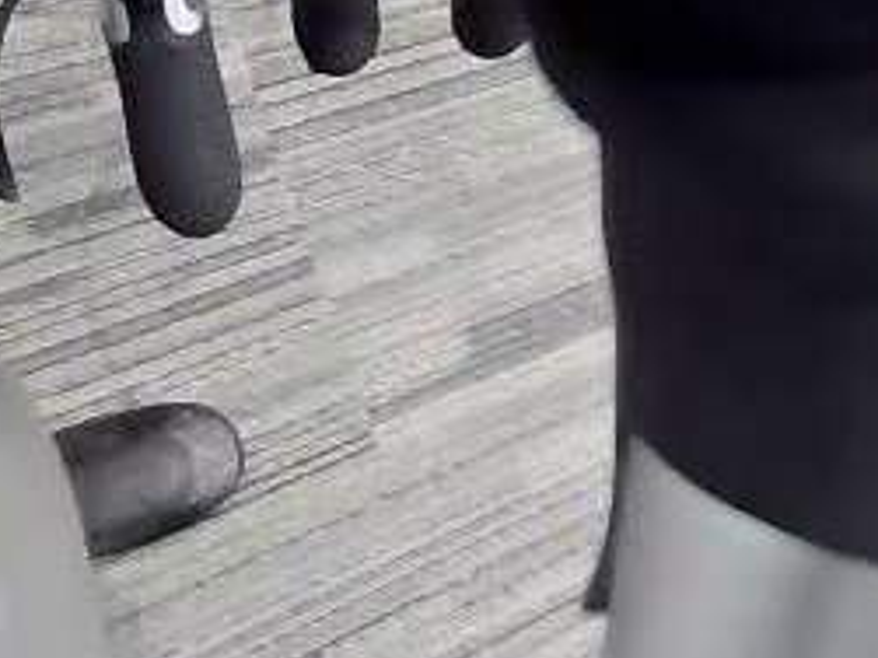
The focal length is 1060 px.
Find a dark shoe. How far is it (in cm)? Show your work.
Pixel: (152, 467)
Opposite edges: (139, 409), (174, 530)
Apparent size = √((174 - 139)² + (530 - 409)²) = 126 px
Actual size ≈ 6.8 cm
Distance = focal length × actual size / apparent size = 1060 × 6.8 / 126 = 57.2 cm
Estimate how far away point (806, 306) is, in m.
0.07
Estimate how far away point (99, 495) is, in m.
0.56
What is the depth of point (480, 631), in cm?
64.6
